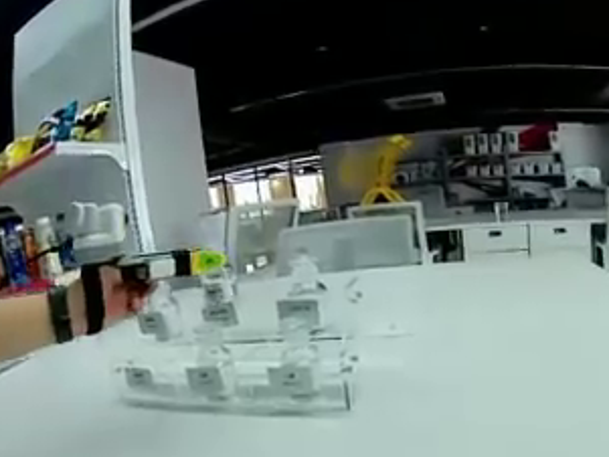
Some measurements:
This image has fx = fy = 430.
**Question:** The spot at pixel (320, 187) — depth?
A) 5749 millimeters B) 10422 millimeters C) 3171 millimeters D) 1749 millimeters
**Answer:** A) 5749 millimeters

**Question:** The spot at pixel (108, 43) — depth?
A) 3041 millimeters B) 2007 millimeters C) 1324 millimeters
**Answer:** C) 1324 millimeters

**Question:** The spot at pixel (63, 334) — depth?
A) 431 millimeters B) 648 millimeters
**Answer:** A) 431 millimeters

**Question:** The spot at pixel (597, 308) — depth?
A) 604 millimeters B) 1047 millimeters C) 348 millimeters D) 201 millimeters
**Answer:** A) 604 millimeters

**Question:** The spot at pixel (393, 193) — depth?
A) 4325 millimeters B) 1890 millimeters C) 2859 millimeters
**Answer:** C) 2859 millimeters

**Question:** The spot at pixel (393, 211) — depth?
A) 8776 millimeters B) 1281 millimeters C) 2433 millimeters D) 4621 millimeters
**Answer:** C) 2433 millimeters

